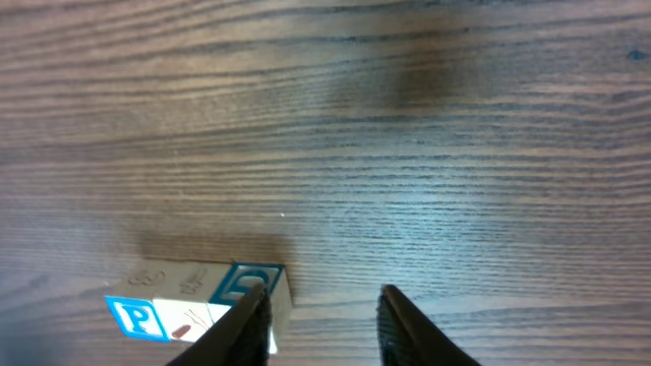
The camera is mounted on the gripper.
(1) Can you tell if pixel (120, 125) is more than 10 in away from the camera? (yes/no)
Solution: no
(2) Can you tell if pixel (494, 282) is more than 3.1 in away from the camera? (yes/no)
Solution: yes
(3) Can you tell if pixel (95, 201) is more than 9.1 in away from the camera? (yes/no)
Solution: no
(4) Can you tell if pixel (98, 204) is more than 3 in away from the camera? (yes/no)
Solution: yes
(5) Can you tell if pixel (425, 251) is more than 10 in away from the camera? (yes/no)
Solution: no
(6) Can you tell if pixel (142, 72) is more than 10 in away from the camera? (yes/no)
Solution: no
